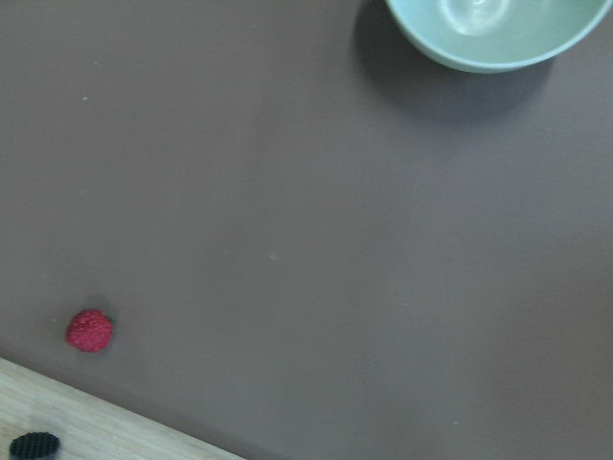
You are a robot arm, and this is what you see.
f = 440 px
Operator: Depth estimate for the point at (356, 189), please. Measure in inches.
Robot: It's 12.5 inches away.
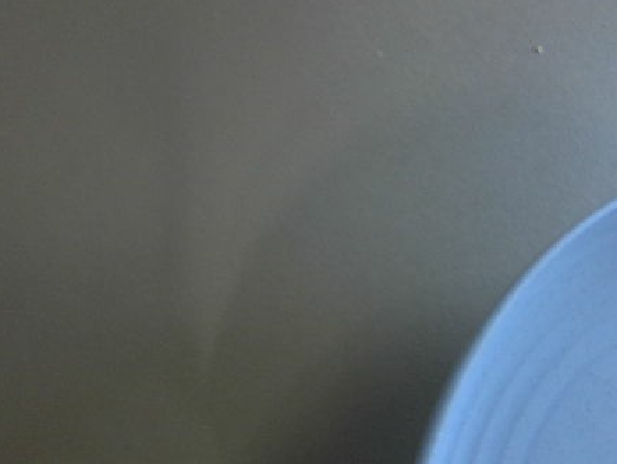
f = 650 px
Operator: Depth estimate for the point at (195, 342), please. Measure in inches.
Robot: It's 7.6 inches away.
